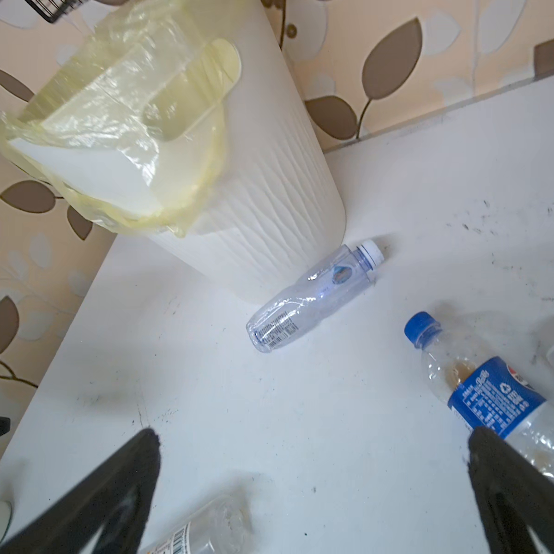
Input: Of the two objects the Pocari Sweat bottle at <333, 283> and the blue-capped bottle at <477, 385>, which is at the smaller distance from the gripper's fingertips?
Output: The blue-capped bottle.
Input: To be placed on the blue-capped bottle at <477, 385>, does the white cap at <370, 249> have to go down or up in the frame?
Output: Down.
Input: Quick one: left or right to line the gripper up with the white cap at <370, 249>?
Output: Right.
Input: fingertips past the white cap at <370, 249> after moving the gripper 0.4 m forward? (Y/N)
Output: Y.
